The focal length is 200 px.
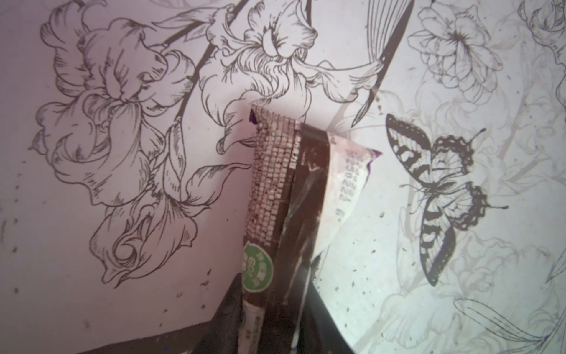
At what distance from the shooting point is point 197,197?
100mm

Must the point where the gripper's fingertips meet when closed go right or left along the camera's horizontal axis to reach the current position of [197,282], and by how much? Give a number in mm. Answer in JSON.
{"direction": "left", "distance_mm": 35}

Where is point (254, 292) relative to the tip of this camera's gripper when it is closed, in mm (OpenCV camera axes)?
(-5, -9, -21)

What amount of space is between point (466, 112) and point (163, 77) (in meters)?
0.176

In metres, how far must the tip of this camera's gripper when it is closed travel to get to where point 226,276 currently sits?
0.022

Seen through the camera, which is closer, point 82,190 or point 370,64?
point 82,190

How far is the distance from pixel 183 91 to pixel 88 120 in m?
0.047

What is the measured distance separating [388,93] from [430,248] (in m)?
0.086

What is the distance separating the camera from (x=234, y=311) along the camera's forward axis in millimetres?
70

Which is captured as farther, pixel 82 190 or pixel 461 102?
pixel 461 102

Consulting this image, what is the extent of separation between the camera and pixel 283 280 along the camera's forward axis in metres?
0.072

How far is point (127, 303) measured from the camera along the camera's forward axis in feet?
0.305

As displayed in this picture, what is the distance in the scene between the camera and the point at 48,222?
0.303 feet

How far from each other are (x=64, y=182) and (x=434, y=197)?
0.194 meters

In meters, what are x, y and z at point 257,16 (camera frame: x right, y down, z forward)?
(-0.008, -0.081, 0.111)

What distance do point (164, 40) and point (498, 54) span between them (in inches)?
7.97

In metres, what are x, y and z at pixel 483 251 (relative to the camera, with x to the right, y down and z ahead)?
(0.124, 0.043, 0.116)

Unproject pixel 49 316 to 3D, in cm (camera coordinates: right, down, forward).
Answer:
(-10.0, 6.1, 9.0)

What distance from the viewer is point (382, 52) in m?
0.118

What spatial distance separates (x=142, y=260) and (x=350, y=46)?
154mm

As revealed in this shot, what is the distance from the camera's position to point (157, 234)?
0.097 m

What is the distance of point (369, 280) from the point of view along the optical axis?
0.351 feet

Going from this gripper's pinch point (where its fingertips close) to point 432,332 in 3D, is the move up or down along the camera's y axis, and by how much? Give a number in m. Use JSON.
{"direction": "down", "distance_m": 0.031}

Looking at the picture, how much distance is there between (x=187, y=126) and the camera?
0.335 feet
